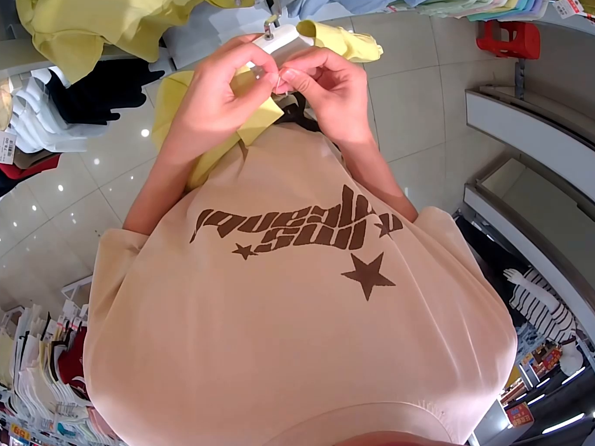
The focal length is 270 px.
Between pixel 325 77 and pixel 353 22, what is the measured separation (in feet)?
4.500

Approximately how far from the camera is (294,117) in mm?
373

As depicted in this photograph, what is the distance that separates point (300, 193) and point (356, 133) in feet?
0.323

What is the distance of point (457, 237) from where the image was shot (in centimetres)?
35.7

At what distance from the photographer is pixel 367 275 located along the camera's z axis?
0.732 ft

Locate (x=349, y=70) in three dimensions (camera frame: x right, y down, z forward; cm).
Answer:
(5.9, -16.6, 25.3)

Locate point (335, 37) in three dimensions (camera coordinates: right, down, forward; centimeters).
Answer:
(5.8, -26.0, 30.6)

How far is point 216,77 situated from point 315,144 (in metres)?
0.148

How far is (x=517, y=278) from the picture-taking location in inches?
61.35

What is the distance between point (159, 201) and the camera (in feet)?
0.976

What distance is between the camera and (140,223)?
0.317 metres

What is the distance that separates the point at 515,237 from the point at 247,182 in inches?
95.38

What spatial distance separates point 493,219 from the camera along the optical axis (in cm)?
201.7

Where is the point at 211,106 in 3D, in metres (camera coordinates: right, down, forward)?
(-0.082, -0.112, 0.230)

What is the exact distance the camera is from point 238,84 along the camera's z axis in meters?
0.262

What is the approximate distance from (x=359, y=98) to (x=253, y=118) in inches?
5.26

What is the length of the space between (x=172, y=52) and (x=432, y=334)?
4.723 ft

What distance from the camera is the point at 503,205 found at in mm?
1894
